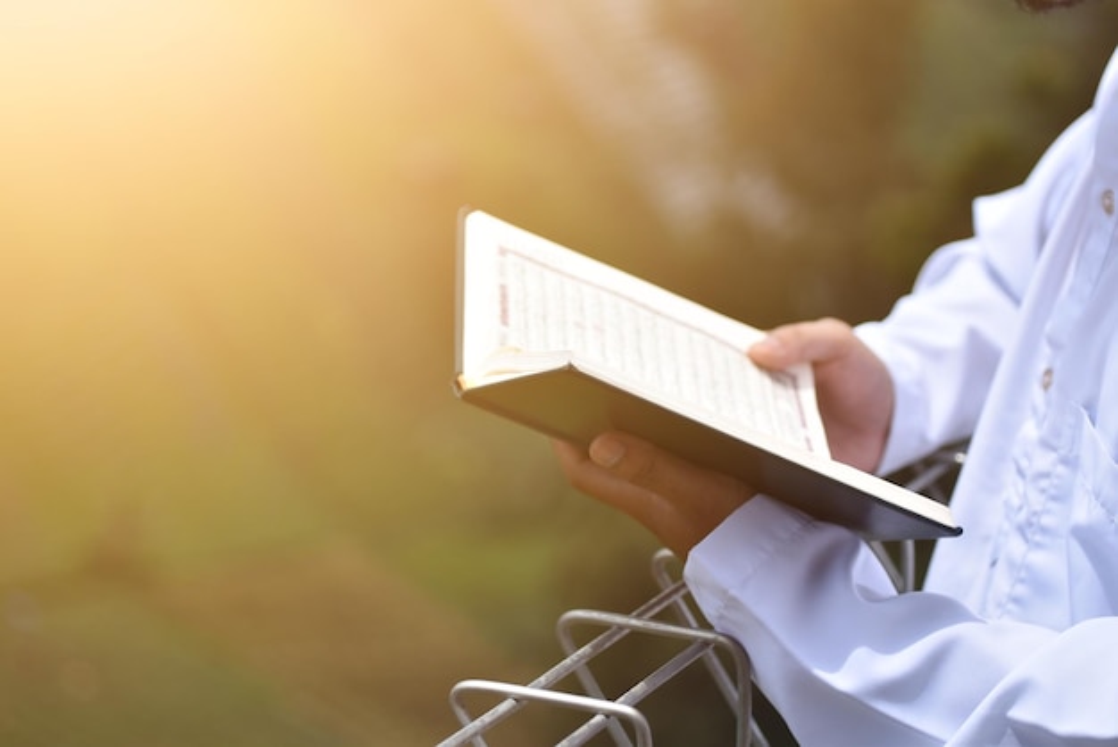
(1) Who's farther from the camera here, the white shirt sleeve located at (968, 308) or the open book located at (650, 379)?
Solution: The white shirt sleeve is more distant.
